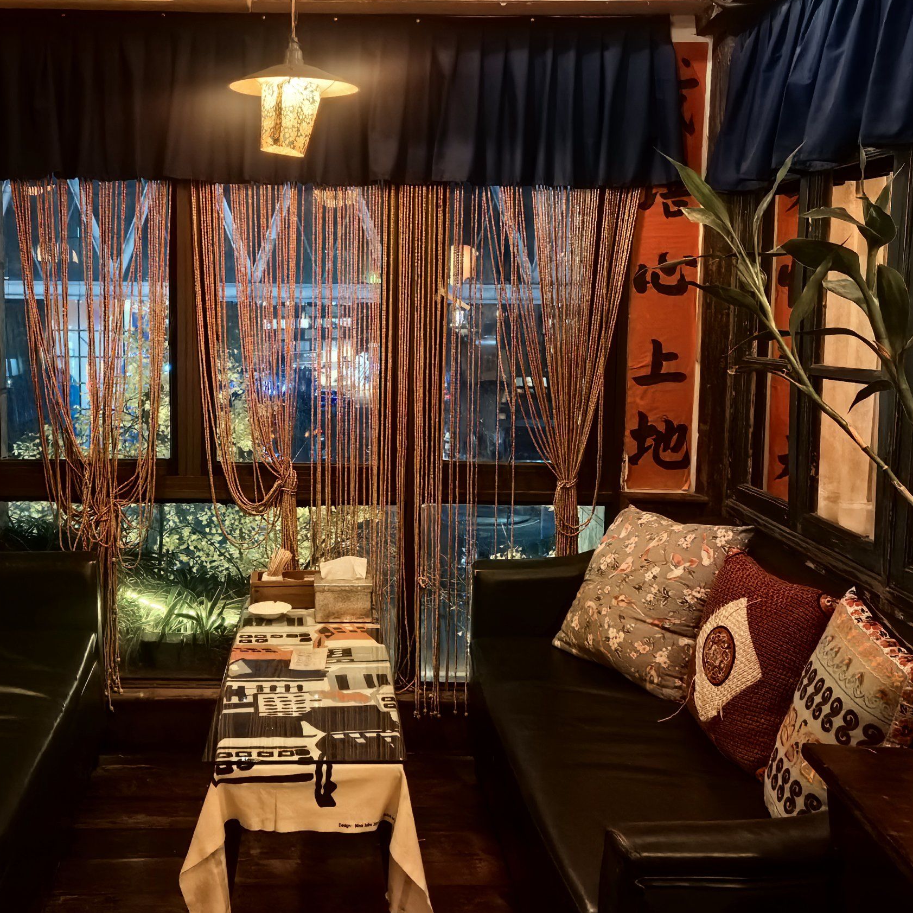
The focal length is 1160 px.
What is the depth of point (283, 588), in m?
3.407
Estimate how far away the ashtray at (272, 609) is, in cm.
328.9
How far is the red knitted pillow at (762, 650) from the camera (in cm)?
264.5
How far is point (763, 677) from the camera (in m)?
2.575
